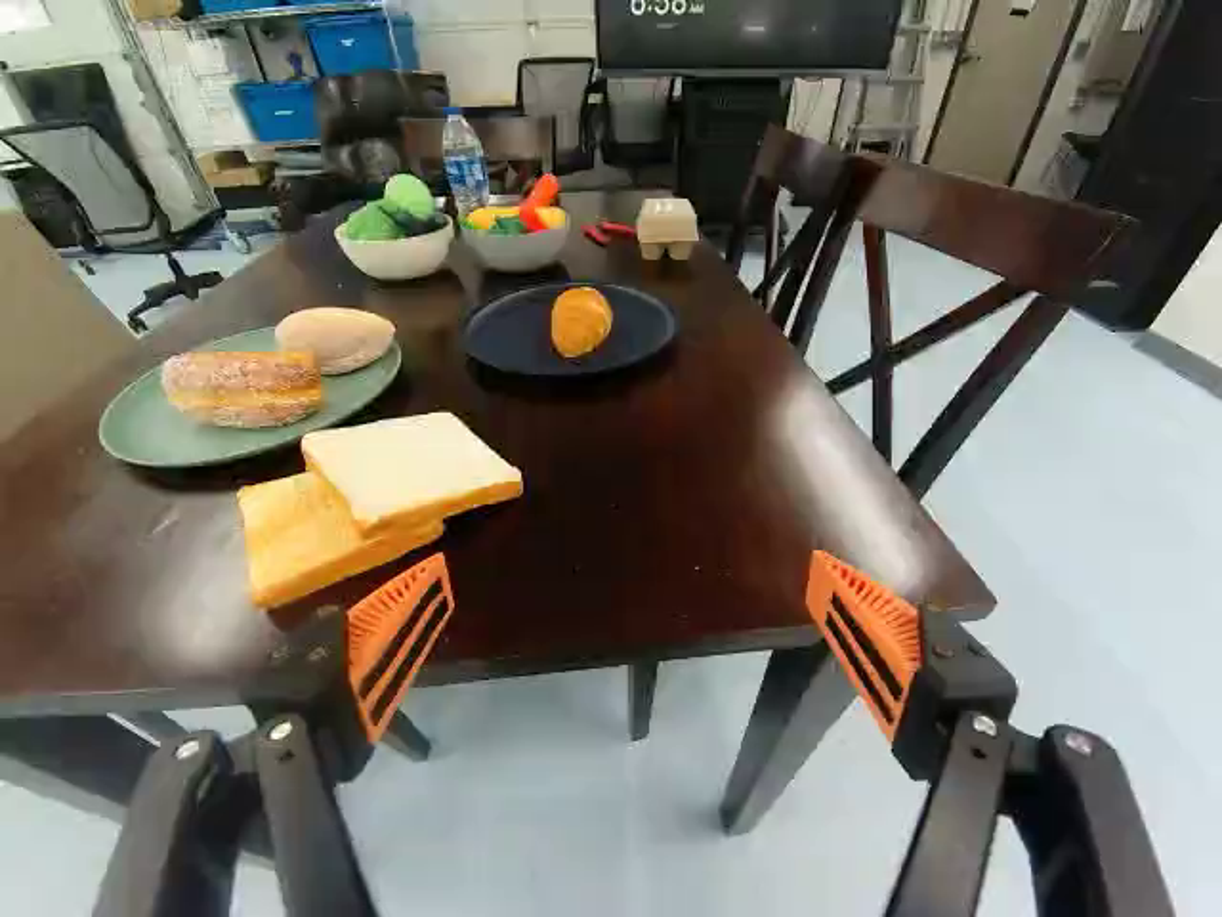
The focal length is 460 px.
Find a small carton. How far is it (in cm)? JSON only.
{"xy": [667, 230], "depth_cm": 71.0}
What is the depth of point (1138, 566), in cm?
114.4
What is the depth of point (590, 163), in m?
3.022
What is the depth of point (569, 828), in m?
0.752
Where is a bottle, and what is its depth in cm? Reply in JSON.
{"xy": [464, 163], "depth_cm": 63.5}
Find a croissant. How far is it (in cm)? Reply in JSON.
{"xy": [581, 323], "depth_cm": 49.2}
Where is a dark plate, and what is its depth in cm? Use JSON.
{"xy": [499, 358], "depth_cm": 49.1}
